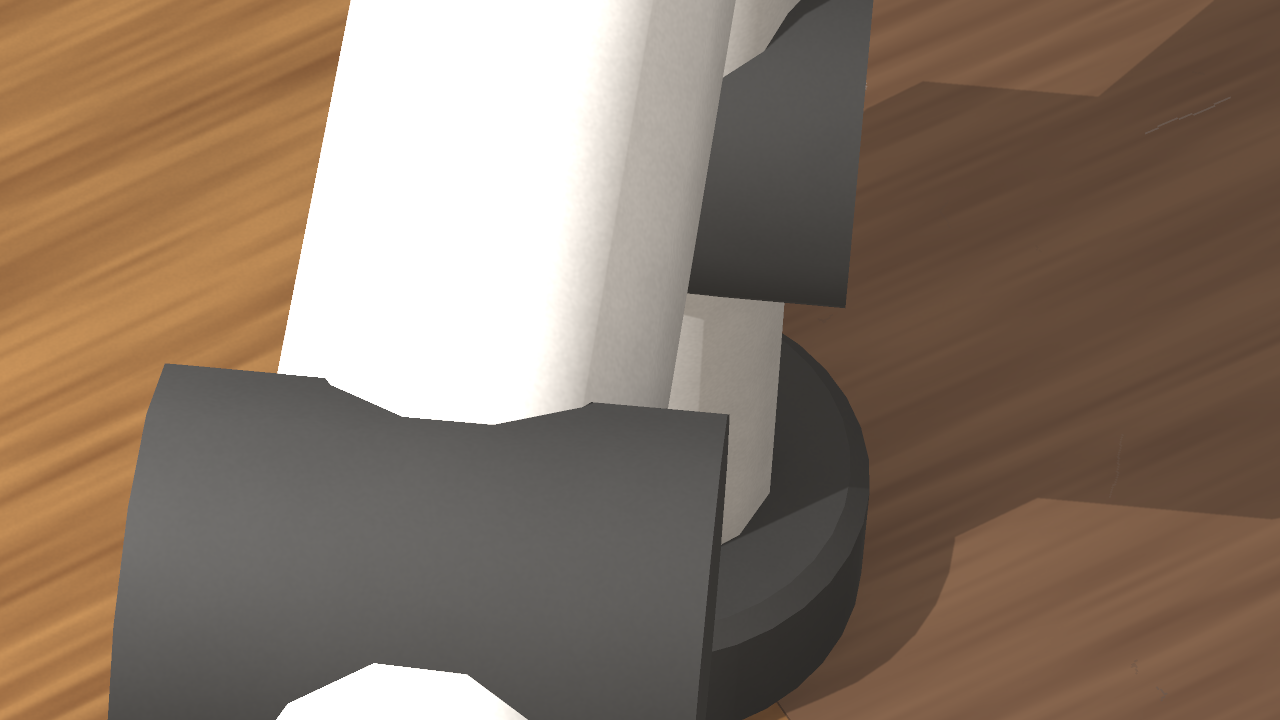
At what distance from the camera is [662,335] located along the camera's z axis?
700 mm

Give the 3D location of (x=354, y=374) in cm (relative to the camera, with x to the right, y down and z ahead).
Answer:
(-3.8, 0.2, 68.2)

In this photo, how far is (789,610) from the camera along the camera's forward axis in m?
0.989

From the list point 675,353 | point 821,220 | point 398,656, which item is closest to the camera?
point 398,656

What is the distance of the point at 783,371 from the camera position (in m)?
1.021

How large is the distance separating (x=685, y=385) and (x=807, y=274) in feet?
0.169

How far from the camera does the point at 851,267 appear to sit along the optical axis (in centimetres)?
108.4

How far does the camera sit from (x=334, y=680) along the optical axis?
658 mm

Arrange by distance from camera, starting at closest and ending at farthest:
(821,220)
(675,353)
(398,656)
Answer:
(398,656) → (675,353) → (821,220)

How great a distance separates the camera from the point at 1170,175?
1.102m

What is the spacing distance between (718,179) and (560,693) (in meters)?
0.247

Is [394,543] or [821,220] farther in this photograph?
[821,220]

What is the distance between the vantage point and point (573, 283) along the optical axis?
68.7 cm

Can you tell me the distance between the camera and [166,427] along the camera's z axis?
0.671 meters

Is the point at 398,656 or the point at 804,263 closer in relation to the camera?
the point at 398,656

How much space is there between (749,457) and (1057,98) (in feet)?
0.555

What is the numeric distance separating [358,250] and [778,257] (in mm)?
219

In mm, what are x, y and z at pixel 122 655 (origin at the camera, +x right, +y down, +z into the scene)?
(-66, 38, 659)

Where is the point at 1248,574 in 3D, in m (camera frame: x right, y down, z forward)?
(0.122, 0.043, 1.037)

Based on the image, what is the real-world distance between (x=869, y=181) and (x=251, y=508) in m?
0.450

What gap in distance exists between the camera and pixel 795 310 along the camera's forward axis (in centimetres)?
107.6

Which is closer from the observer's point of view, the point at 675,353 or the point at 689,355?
the point at 675,353

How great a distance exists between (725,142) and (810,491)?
130 millimetres
